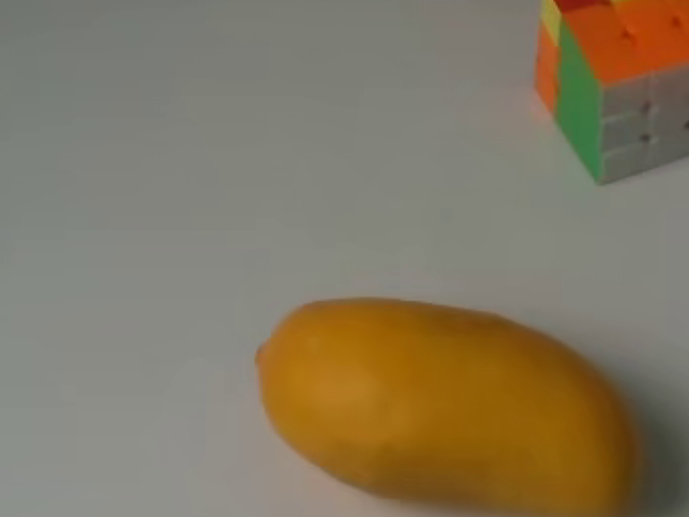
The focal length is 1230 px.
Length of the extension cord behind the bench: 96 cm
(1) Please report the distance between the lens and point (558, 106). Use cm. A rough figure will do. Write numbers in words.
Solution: forty-nine centimetres
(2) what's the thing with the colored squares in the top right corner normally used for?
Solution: It's a puzzle you solve by twisting its layers to match the colors.
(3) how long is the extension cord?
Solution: 96 cm
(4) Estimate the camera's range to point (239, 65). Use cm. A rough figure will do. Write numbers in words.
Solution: fifty-three centimetres
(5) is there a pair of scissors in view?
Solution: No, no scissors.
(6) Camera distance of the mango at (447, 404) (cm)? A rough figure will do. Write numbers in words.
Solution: thirty-seven centimetres
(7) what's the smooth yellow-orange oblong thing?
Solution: It looks like a mango.
